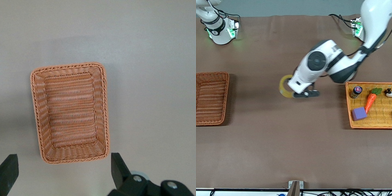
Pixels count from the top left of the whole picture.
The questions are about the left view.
Operator: Determine how far the end effector tips are from the basket located at (x=66, y=66).
Robot: The Euclidean distance from the gripper fingertips to the basket located at (x=66, y=66) is 38.0 centimetres.
